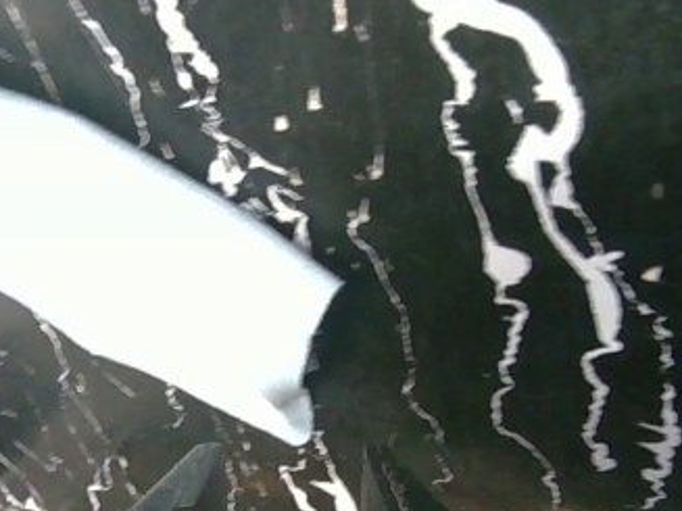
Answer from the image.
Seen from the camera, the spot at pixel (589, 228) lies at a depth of 11.8 cm.
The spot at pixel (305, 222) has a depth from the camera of 14.6 cm.
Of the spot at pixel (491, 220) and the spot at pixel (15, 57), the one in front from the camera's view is the spot at pixel (491, 220).
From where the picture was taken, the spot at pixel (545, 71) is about 11.2 cm away.
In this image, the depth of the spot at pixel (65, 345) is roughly 21.0 cm.
